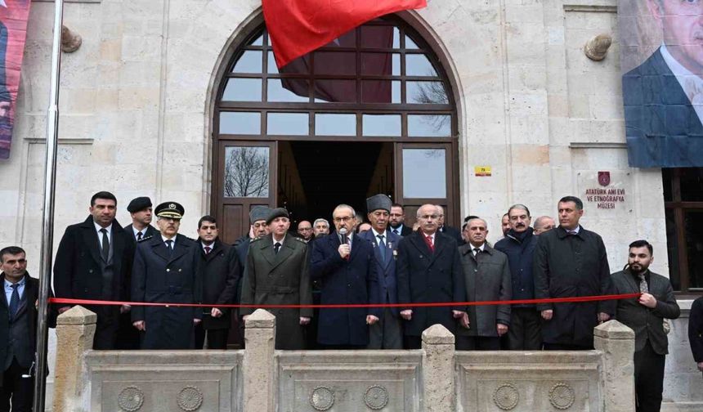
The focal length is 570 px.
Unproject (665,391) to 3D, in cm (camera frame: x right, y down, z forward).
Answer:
(456, 270, 828)

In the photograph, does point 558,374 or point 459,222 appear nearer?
point 558,374

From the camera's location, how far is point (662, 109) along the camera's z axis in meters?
8.78

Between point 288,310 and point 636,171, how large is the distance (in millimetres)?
6173

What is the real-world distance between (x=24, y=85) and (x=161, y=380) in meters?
6.04

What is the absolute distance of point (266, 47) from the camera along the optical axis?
9297 millimetres

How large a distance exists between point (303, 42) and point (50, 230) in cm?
448

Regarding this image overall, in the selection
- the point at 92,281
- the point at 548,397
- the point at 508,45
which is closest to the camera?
the point at 548,397

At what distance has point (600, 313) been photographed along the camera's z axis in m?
5.89

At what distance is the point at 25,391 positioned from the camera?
5.87 metres

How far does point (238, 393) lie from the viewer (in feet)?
16.4

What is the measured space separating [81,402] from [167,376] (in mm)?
752

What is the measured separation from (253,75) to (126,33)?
200cm

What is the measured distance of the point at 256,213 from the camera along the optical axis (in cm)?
743

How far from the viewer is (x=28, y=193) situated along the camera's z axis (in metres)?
8.47

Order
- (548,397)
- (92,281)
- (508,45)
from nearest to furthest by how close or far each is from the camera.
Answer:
(548,397) → (92,281) → (508,45)

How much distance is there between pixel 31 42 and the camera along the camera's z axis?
8828mm

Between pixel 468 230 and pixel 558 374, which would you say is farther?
pixel 468 230

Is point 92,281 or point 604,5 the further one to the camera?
point 604,5

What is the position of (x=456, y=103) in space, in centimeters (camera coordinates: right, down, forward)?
(171, -167, 929)

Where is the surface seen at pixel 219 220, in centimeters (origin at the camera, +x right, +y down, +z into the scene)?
(-206, 22, 891)

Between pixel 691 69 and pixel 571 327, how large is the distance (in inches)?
212

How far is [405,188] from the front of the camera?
9.17 metres
